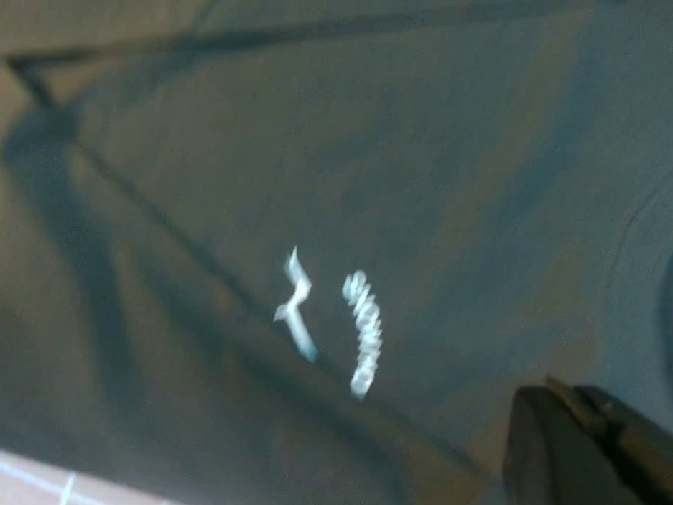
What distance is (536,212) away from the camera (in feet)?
0.940

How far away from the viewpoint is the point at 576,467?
88mm

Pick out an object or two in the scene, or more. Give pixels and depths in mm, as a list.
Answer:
- shirt [206, 176]: 303 mm

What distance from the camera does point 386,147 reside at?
29.3 cm

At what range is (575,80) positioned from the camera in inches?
11.16

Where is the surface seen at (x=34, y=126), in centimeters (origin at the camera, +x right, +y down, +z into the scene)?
(-14.5, -6.1, 31.2)

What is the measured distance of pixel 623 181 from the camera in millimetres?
282

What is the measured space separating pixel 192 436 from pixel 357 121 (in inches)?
6.52

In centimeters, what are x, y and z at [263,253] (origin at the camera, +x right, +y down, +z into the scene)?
(-3.4, 0.0, 30.1)

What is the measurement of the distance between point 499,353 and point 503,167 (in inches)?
3.22

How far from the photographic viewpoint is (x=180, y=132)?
0.998 feet

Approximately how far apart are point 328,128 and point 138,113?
0.297 feet

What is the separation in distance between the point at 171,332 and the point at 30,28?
0.160 m

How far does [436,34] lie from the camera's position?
0.951 ft

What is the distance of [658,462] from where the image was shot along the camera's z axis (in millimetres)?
88
